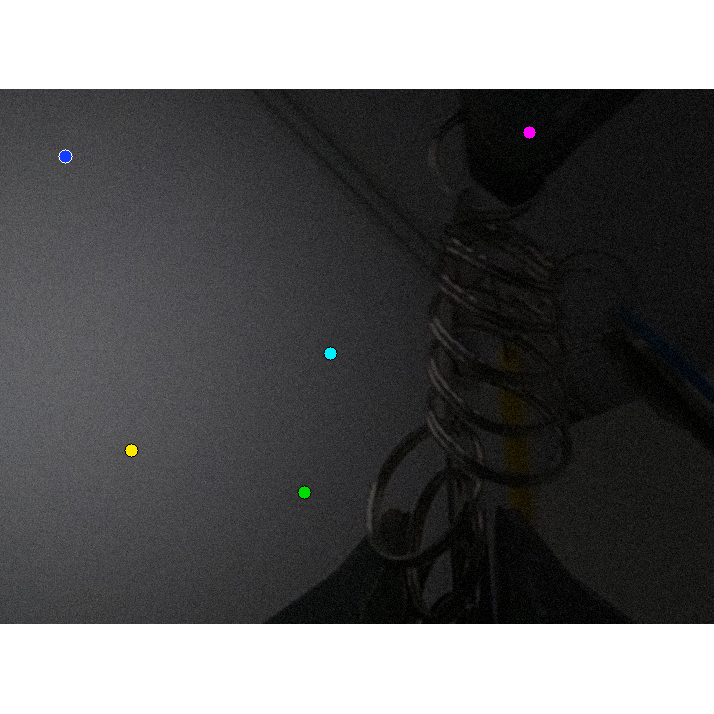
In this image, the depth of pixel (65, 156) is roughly seventy-nine centimetres.
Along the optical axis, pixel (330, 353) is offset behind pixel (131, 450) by fourteen centimetres.
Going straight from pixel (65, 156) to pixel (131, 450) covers twenty-nine centimetres.
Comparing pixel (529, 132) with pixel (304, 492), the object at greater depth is pixel (304, 492).
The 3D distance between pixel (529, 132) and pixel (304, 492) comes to sixty-eight centimetres.
